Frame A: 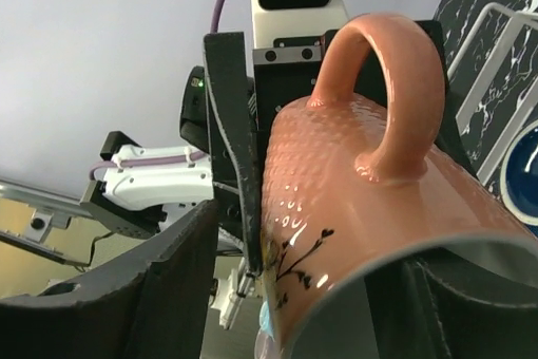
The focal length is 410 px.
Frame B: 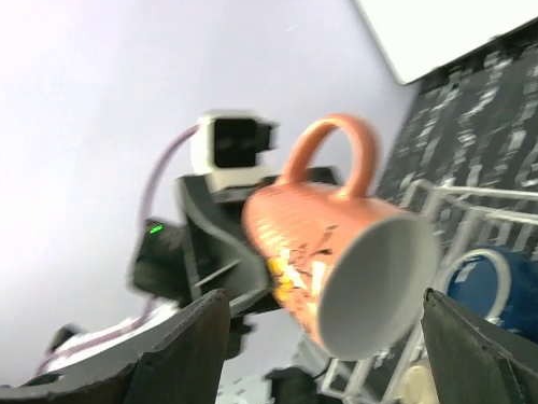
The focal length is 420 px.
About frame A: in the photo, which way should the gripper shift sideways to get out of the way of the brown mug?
left
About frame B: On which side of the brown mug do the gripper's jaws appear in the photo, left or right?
left
